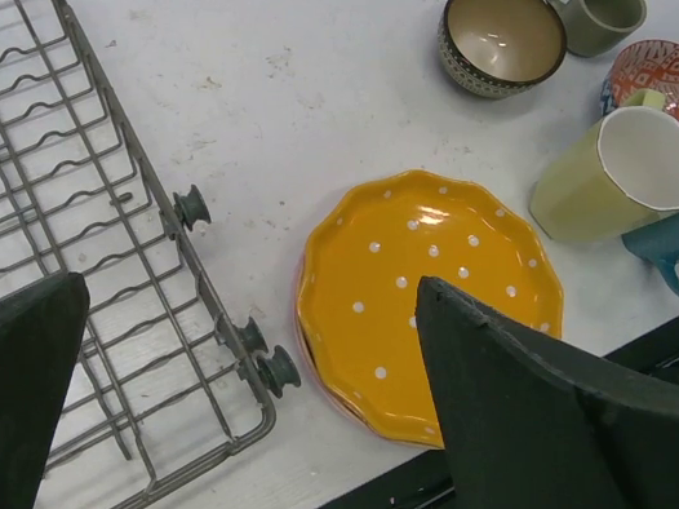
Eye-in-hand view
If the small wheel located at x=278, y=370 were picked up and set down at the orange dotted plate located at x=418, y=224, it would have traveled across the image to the right.
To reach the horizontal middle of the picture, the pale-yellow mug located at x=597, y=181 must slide left.
